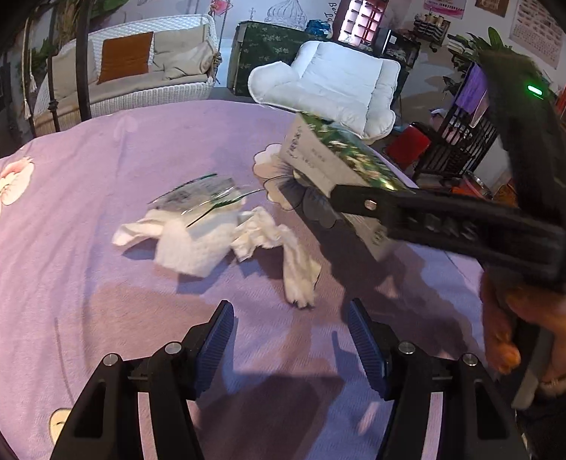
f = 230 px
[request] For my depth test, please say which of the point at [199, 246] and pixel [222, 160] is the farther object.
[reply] The more distant is pixel [222, 160].
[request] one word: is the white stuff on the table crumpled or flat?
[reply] Crumpled
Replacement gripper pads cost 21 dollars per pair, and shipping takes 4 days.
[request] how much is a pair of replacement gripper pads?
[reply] A pair of replacement gripper pads costs 21 dollars.
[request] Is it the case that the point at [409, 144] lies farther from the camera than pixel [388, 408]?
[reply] yes
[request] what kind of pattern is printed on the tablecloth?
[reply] Flowers
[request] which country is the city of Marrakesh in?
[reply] Morocco
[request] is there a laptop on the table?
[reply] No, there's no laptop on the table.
